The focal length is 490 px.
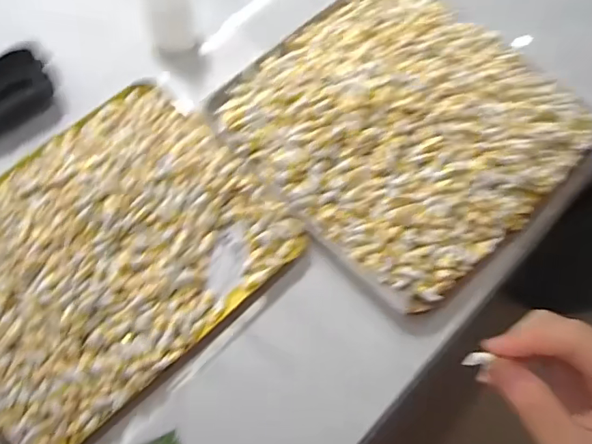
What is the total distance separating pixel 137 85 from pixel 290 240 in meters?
0.18

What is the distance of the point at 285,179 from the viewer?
1.227ft

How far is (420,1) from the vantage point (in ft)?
1.46

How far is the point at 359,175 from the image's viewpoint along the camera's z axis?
15.33 inches

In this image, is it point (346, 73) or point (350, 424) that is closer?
point (350, 424)

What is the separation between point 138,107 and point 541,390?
338 mm

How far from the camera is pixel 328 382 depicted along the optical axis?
0.35m

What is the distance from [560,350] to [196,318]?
0.22 m

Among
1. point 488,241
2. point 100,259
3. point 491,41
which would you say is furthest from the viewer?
point 491,41

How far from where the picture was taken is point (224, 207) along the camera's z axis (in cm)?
37.2

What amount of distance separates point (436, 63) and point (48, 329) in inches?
13.86

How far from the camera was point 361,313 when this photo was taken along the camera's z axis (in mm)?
359

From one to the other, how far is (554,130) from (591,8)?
171 millimetres

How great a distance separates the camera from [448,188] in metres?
0.37

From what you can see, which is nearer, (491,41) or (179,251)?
(179,251)

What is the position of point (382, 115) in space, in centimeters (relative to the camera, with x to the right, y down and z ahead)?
(6.5, -8.1, 39.0)

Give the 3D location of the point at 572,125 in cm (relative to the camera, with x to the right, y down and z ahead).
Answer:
(21.6, -7.5, 41.4)

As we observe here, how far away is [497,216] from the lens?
0.37 m

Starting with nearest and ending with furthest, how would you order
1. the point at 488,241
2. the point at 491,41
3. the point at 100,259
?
1. the point at 100,259
2. the point at 488,241
3. the point at 491,41

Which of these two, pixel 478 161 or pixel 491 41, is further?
pixel 491 41

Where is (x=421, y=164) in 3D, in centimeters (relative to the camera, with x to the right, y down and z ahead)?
(9.3, -4.3, 38.4)

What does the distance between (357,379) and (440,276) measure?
0.09 m

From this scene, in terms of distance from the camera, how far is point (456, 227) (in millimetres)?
371
